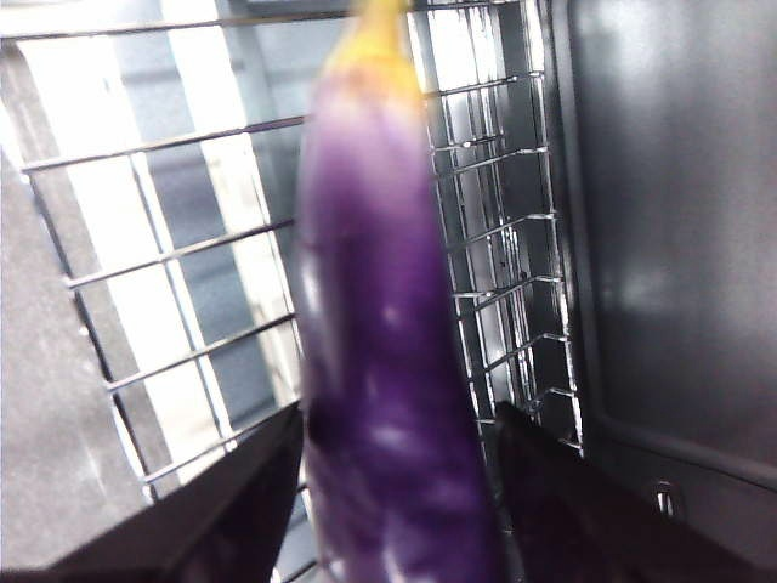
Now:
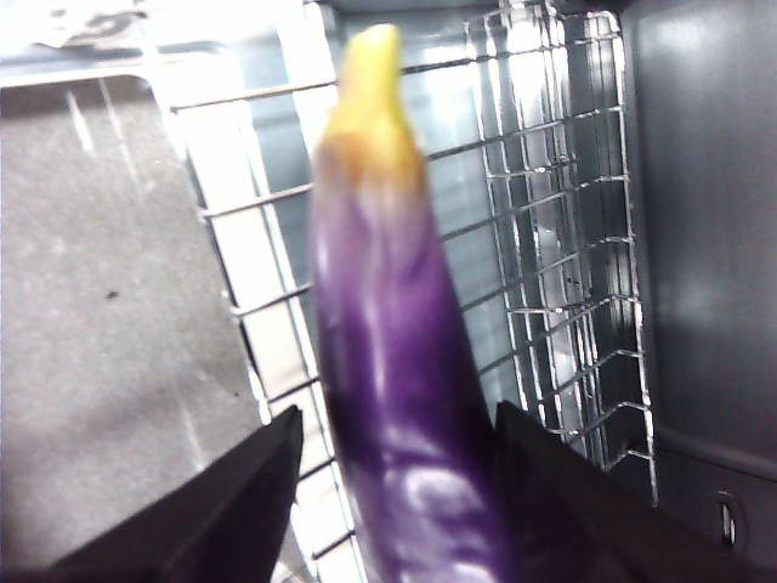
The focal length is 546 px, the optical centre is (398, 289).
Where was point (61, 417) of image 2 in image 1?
out of view
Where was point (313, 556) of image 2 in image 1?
hidden
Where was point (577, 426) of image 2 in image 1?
hidden
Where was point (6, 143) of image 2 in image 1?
out of view
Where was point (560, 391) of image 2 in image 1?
[493, 374]
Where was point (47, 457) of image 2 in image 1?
out of view
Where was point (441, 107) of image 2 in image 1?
hidden
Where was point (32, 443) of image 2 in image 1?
out of view
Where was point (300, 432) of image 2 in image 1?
on the gripper
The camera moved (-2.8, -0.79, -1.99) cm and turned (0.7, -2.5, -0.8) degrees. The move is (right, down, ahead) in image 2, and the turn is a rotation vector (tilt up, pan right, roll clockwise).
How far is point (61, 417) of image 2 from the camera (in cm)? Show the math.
In image 1: out of view, so can't triangulate
Depth ≈ 17.1 cm
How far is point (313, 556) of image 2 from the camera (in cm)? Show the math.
In image 1: hidden, so can't triangulate
Depth ≈ 23.6 cm
